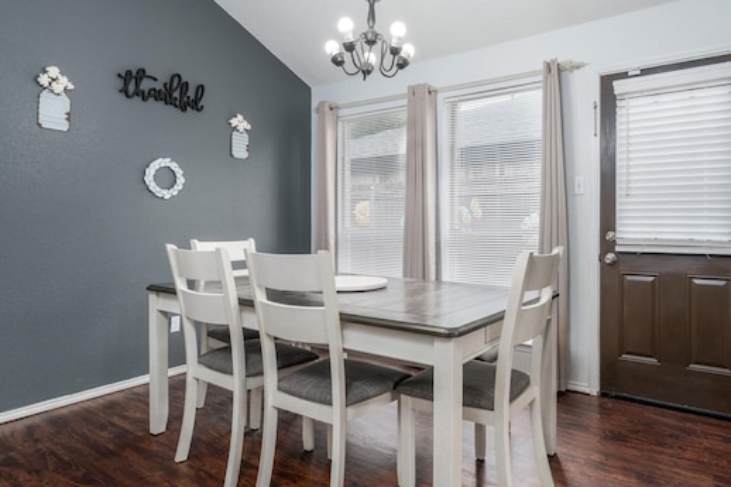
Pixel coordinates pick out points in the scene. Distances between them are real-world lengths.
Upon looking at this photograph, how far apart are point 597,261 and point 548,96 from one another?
1.12 metres

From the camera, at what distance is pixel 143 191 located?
3.43 m

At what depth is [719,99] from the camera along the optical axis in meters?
2.59

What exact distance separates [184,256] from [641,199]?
259 centimetres

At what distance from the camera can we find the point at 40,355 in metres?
2.97

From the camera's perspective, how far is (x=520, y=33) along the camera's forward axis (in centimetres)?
325

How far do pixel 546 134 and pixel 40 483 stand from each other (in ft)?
10.5

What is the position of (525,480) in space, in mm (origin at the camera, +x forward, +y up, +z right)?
(2034, -1002, 681)

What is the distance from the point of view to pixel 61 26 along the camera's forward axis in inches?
117

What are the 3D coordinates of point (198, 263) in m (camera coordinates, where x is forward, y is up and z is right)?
(2.15, -0.08, -0.72)

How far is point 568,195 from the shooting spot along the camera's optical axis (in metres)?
3.09

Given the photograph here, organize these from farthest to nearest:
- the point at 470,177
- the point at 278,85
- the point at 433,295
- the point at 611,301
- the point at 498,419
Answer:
the point at 278,85 → the point at 470,177 → the point at 611,301 → the point at 433,295 → the point at 498,419

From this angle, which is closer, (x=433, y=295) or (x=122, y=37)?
(x=433, y=295)

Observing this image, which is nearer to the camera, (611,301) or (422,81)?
(611,301)

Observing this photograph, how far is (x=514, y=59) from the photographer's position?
131 inches

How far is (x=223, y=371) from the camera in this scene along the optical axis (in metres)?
2.19

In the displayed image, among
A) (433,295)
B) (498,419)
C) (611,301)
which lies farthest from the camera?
(611,301)

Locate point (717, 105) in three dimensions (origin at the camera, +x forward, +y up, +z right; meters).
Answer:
(2.59, 0.79, 2.01)

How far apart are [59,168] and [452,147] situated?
2.61 m

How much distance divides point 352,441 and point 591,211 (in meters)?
2.01

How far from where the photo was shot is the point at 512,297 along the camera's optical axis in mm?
1631

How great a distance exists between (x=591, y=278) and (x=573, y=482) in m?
1.41

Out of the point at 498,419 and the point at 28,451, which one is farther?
the point at 28,451
